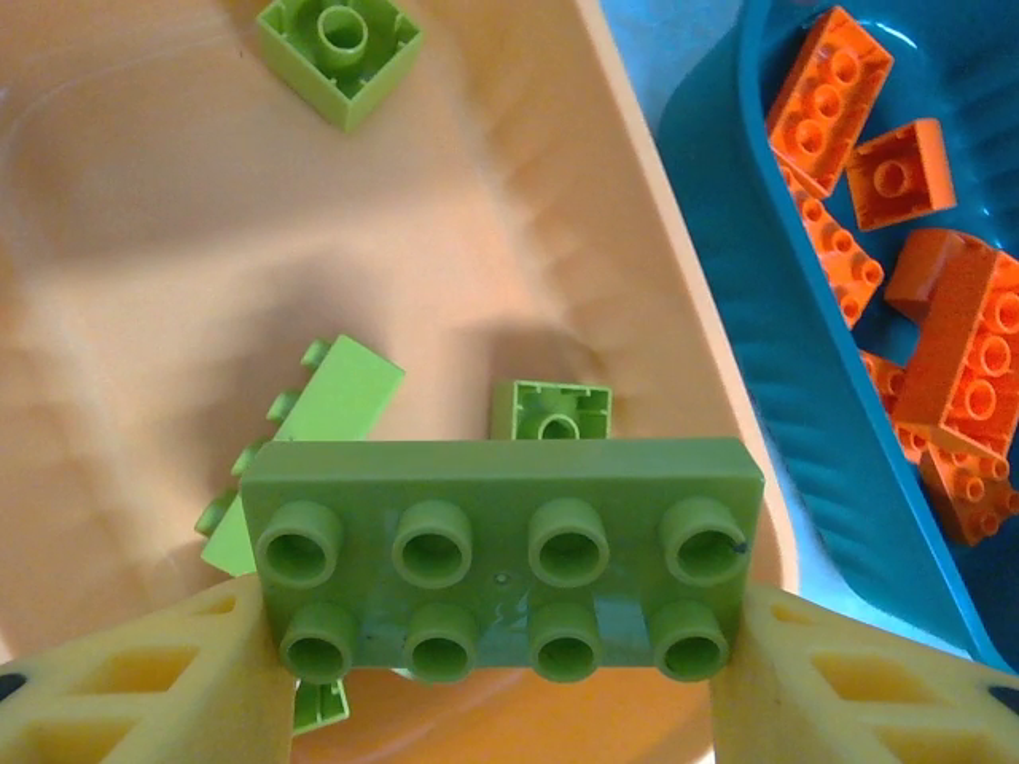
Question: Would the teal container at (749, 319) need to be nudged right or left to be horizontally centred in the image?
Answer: Left

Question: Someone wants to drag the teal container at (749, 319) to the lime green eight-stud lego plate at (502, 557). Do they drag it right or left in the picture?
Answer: Left

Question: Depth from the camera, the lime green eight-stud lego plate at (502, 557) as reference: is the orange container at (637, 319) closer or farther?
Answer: Farther

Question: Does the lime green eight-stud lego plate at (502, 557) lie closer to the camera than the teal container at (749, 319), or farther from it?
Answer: Closer

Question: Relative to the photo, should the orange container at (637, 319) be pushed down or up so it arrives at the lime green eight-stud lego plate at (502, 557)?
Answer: Down

